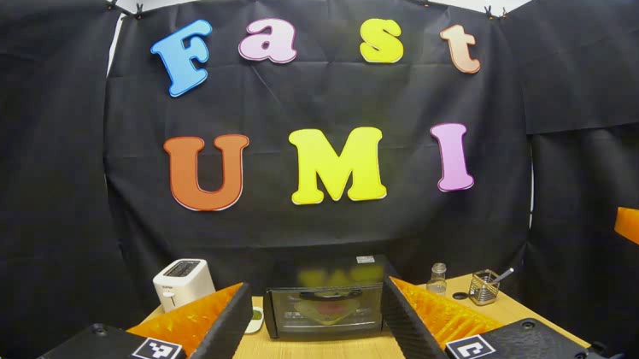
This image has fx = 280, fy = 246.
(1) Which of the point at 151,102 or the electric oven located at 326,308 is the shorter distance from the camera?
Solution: electric oven located at 326,308
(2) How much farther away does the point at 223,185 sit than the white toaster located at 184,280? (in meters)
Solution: 0.274
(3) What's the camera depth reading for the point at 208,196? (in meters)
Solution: 0.865
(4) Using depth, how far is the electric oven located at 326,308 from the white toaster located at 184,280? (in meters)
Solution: 0.372
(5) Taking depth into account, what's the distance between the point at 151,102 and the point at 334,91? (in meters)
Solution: 0.681
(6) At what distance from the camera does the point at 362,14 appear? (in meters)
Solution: 0.922
